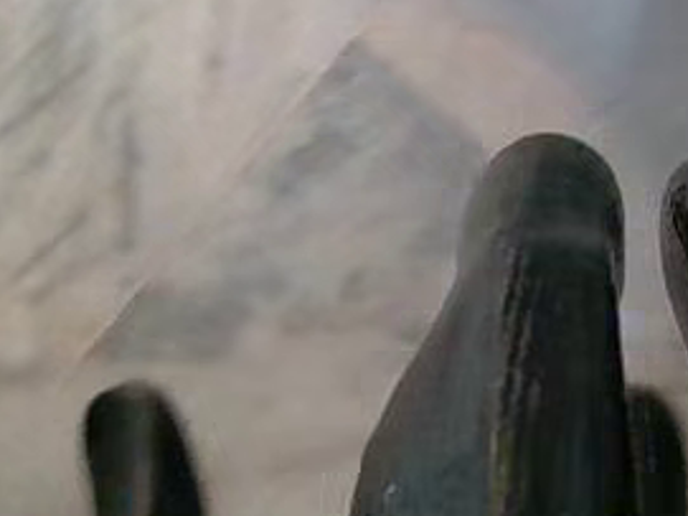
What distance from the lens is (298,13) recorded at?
0.685m

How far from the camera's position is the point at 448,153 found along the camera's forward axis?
0.653 metres

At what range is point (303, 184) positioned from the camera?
0.686 m

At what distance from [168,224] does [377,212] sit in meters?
0.146

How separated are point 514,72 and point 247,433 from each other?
29.2cm

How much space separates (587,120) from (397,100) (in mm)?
126

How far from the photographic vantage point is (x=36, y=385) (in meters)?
0.755

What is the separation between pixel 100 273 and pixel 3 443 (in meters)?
0.137

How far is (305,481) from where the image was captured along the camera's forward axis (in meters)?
0.690

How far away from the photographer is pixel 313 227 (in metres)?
0.684

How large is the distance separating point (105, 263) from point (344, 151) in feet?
0.605

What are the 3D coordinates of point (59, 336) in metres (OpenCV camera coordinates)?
(-0.189, 0.051, 0.748)

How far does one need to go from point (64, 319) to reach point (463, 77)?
32.0cm

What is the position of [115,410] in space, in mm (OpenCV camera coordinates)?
(-146, 98, 722)

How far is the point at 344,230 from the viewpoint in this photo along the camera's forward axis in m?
0.677

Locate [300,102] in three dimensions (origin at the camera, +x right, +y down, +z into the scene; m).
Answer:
(-0.027, -0.103, 0.685)

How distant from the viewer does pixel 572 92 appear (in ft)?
2.057

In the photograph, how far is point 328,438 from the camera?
2.243 ft
